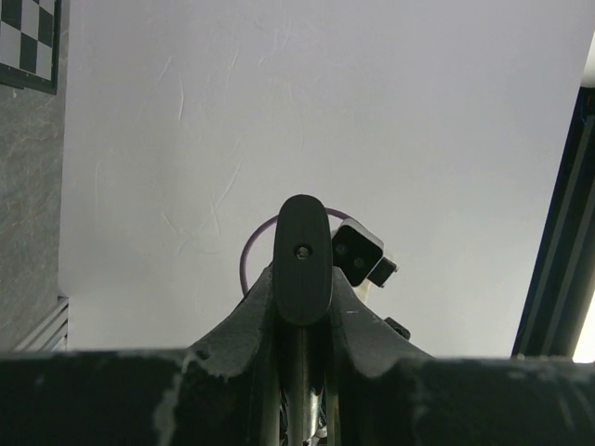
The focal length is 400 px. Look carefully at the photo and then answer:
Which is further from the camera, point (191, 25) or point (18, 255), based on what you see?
point (191, 25)

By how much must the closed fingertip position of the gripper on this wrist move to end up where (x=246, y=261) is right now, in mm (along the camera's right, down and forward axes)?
(-96, 53, 605)

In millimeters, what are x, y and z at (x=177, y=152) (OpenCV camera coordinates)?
(-206, -120, 694)

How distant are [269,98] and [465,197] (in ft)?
1.42

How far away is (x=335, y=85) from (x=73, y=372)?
73.3 cm

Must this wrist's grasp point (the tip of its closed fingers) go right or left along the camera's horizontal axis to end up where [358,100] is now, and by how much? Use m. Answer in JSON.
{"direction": "right", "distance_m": 0.109}

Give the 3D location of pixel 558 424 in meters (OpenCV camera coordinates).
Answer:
(0.020, 0.016, 0.030)

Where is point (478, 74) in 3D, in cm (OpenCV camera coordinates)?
(34.4, -28.2, 75.1)

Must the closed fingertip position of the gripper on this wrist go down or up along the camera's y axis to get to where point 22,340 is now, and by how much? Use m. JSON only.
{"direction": "down", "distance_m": 0.146}

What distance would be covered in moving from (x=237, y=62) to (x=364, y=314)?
0.66m

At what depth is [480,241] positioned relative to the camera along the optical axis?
32.46 inches

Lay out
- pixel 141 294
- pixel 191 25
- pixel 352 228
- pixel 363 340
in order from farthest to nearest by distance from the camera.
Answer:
pixel 141 294, pixel 191 25, pixel 352 228, pixel 363 340

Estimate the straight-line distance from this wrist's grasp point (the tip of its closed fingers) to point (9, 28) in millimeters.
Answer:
408

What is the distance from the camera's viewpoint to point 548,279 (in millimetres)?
2169

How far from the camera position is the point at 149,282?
28.87 inches

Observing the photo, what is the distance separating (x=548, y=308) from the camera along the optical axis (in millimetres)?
2179

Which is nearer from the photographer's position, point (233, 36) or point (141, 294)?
point (233, 36)

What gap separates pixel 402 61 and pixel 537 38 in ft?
0.92

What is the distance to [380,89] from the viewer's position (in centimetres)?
72.9

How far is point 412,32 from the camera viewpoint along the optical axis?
71.5cm

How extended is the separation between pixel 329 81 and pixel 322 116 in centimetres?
6.2

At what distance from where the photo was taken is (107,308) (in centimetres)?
73.0

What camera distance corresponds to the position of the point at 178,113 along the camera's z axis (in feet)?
2.24

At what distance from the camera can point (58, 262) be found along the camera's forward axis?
0.66 meters

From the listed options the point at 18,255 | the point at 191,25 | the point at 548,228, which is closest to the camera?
the point at 18,255

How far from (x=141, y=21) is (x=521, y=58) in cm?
68.8

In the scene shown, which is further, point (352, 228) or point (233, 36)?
point (233, 36)
